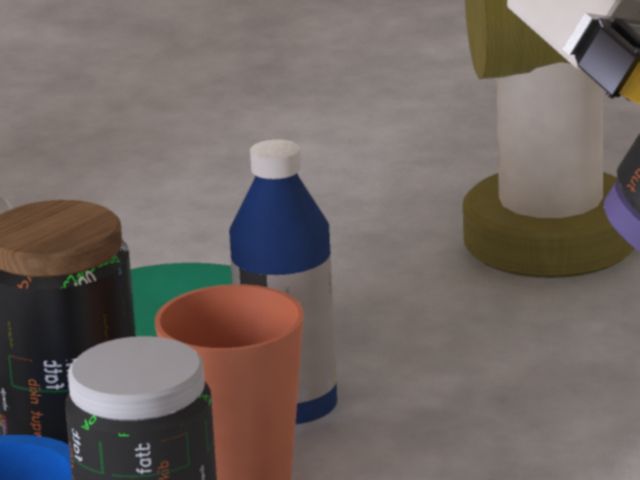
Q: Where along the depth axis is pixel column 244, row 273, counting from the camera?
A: About 1.63 m.
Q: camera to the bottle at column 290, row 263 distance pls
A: The depth is 1.62 m.
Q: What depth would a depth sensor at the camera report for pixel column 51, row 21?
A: Depth: 2.35 m.
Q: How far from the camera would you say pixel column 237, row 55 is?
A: Its depth is about 2.26 m.
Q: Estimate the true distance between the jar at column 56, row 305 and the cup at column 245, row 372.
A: approx 0.12 m
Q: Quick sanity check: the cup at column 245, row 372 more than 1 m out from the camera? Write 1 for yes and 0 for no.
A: 1
